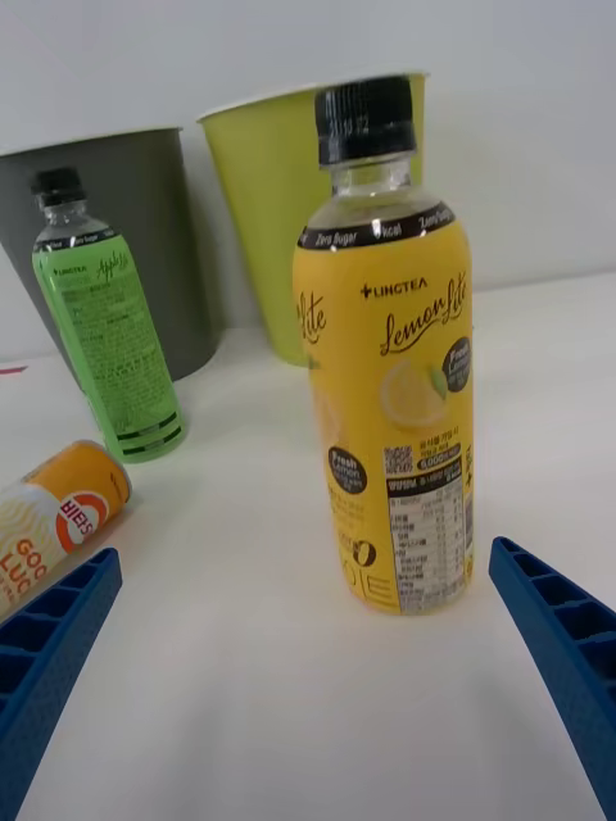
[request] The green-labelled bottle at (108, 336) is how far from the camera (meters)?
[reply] The green-labelled bottle at (108, 336) sits about 0.338 m away.
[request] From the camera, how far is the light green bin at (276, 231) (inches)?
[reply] 17.0 in from the camera.
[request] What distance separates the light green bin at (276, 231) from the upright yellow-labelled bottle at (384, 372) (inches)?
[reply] About 12.0 in apart.
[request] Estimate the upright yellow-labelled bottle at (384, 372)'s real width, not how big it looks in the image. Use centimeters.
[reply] Somewhere near 5.9 cm.
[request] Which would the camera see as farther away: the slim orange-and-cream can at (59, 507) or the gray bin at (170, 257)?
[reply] The farther one is the gray bin.
